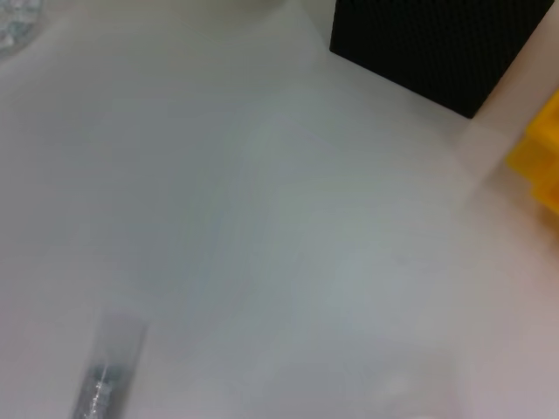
Let me check the distance from the spot at pixel (x=360, y=133) to the glue stick at (x=104, y=392). No need to be exact. Reply in plain English.
They're about 6 inches apart.
Report the depth value at the glue stick at (x=104, y=392). No need to be exact. Reply in plain English.
Estimated at 8 inches.
Is the spot at pixel (x=9, y=20) more remote from the camera than the spot at pixel (x=123, y=353)?
Yes.
i need the depth for the spot at pixel (x=360, y=133)
No need to be exact. Reply in plain English.
Around 9 inches.
Could you estimate how far the spot at pixel (x=533, y=101) is from the camera? No need to be exact. Reply in plain English.
9 inches.
Pick the farther one: the spot at pixel (x=340, y=280) or the spot at pixel (x=544, y=65). Reply in plain English.
The farther one is the spot at pixel (x=544, y=65).
